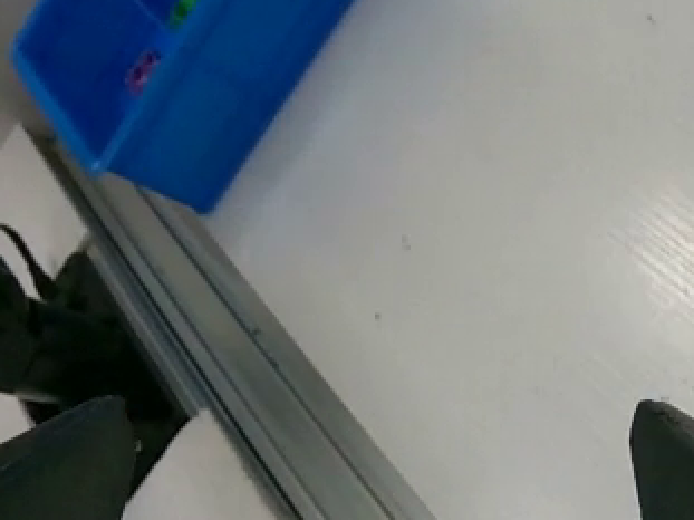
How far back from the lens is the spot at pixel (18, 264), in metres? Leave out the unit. 0.712
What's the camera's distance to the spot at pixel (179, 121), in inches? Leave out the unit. 20.8
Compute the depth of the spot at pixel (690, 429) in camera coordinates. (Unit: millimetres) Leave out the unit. 121
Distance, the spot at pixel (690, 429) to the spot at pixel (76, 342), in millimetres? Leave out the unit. 481
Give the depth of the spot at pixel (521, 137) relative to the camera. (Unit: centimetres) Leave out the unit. 42.7
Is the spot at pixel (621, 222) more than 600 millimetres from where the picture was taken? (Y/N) N
